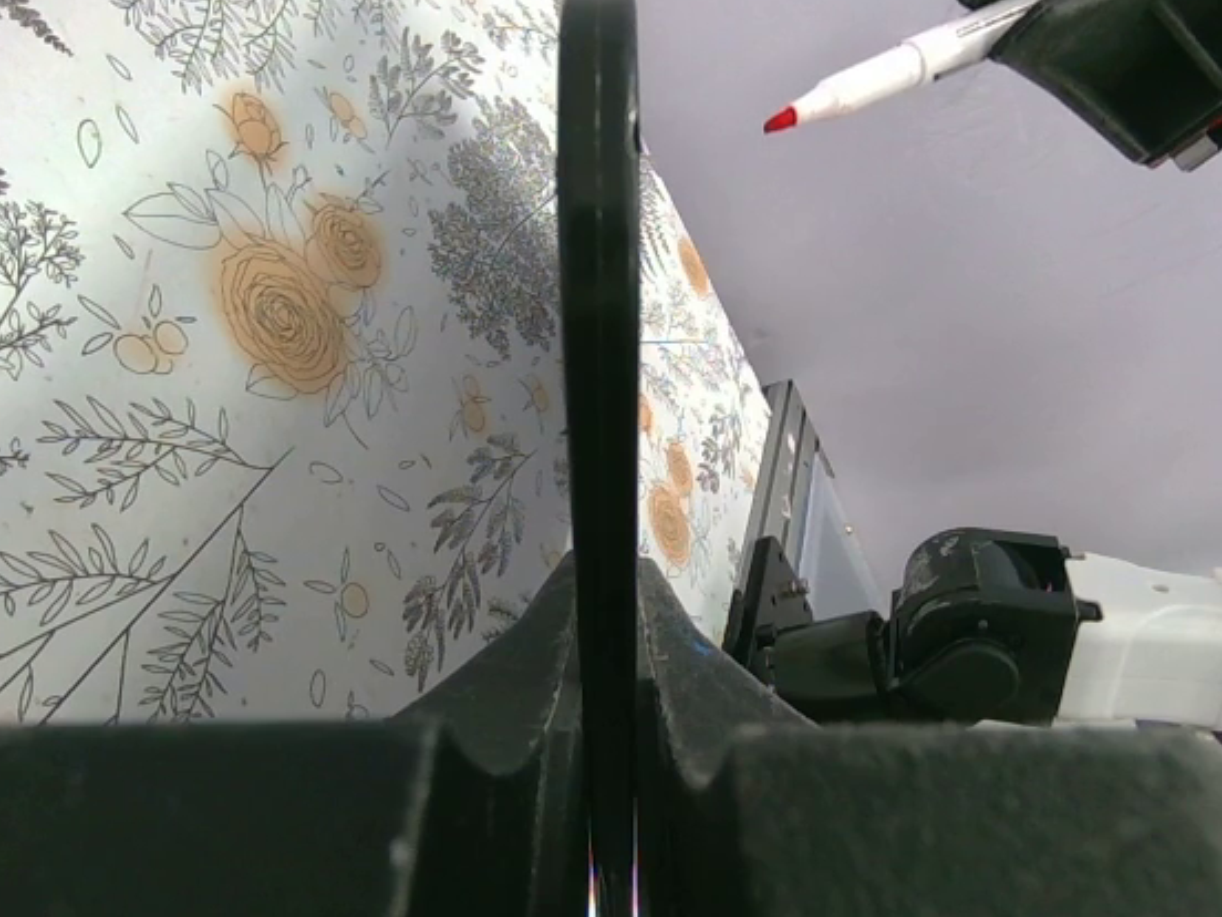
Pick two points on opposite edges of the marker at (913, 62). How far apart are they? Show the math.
Real size ≈ 5.6 cm
Edges: (765, 127), (1021, 16)
Size in the image = √((1021 − 765)² + (127 − 16)²) = 279 px
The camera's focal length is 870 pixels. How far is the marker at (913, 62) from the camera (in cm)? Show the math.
Distance = focal length × real size ÷ size in the image = 870 × 5.6 ÷ 279 = 17.5 cm
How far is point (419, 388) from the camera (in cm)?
26.9
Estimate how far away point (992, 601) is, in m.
0.358
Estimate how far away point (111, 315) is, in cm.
18.3
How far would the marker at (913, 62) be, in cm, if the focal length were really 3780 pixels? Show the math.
Distance = focal length × real size ÷ size in the image = 3780 × 5.6 ÷ 279 = 75.9 cm
